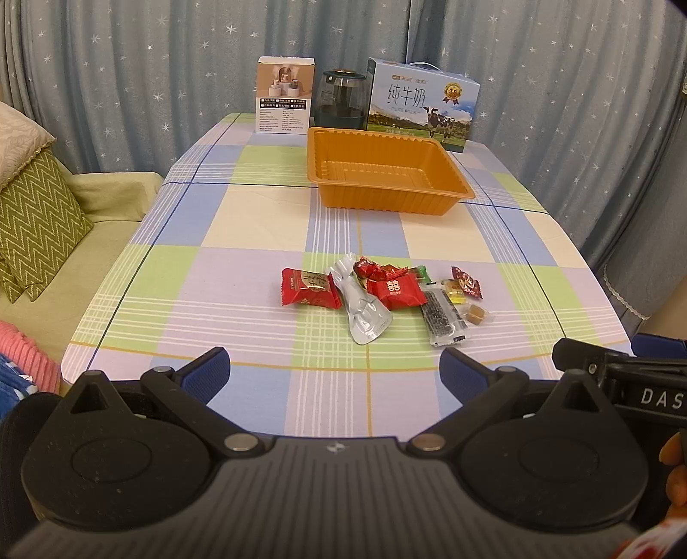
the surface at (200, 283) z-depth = 37.1 centimetres
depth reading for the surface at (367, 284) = 37.9 centimetres
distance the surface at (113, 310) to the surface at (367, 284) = 31.5 centimetres
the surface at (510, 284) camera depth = 42.8 centimetres
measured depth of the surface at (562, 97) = 81.9 centimetres
